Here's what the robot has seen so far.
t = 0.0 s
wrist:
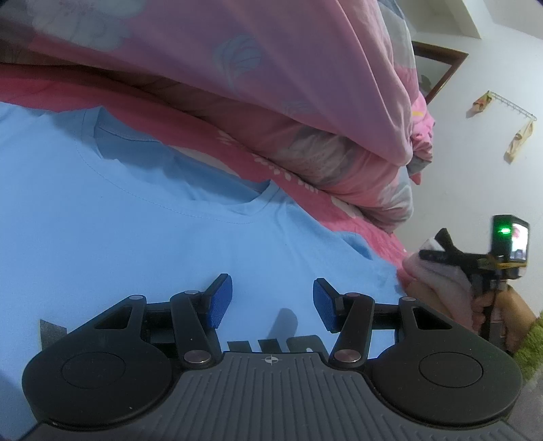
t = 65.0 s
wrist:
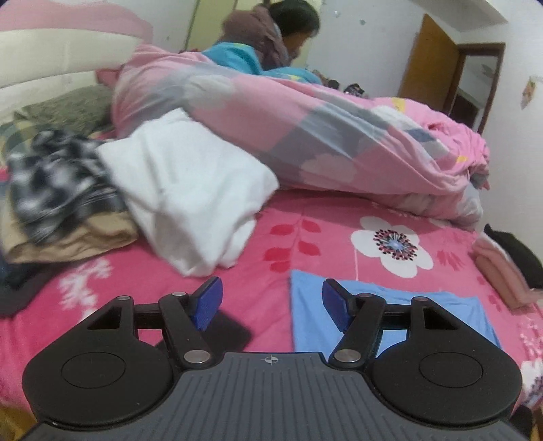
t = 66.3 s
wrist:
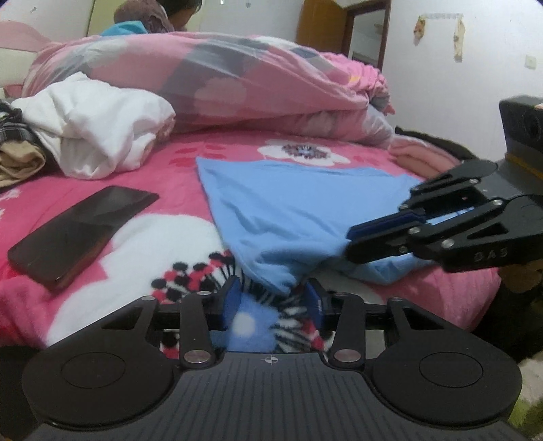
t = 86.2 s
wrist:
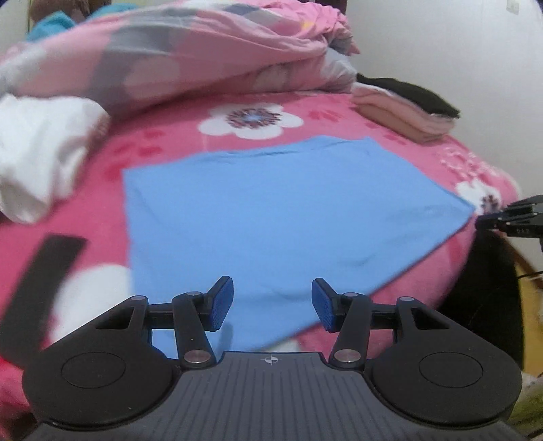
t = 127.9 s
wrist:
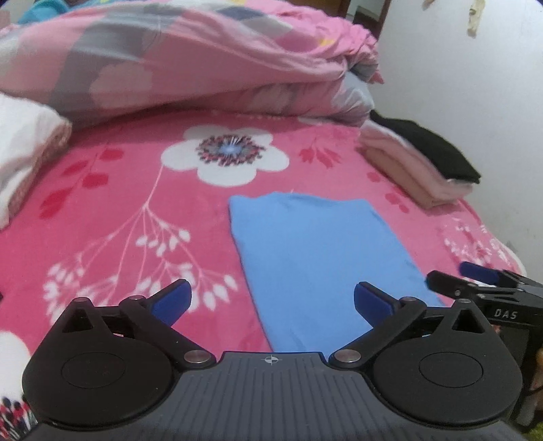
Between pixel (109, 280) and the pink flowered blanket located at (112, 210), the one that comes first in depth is pixel (109, 280).
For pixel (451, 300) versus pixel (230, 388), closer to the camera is pixel (230, 388).
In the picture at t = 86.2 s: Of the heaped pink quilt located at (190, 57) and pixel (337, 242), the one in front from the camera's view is pixel (337, 242).
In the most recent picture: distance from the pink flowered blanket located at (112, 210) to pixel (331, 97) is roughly 68 centimetres
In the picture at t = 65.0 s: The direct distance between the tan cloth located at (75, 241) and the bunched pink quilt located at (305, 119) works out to 46 centimetres.
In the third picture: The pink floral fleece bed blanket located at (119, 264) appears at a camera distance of 15 centimetres.
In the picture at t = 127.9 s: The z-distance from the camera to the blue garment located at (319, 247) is 30 centimetres.
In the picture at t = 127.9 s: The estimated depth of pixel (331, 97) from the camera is 70 centimetres.
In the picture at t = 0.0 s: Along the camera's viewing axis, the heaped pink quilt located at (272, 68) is 19 centimetres out.
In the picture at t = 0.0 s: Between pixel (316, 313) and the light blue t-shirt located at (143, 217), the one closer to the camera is the light blue t-shirt located at (143, 217).
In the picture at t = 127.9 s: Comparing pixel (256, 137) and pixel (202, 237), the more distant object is pixel (256, 137).
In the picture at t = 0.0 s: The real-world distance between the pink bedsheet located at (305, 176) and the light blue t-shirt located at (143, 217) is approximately 32 centimetres.
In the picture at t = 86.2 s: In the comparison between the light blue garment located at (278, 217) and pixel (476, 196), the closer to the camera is the light blue garment located at (278, 217).
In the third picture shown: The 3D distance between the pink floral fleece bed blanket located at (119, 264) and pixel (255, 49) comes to 56 centimetres.
